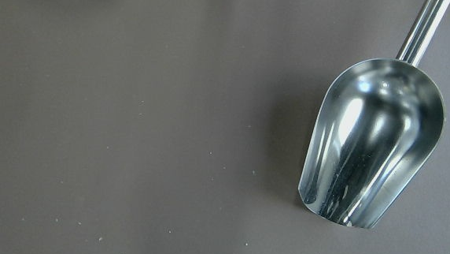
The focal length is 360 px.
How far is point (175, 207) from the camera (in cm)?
33.4
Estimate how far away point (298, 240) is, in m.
0.324
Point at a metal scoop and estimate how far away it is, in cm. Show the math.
Location: (378, 129)
Endpoints: (356, 64), (441, 128)
Apparent span = sqrt((441 - 356)**2 + (128 - 64)**2) = 106 px
Real span ~ 8.5 cm
Distance from the camera = focal length * real span / apparent span = 360 * 8.5 / 106 = 28.9 cm
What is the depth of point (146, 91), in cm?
35.2
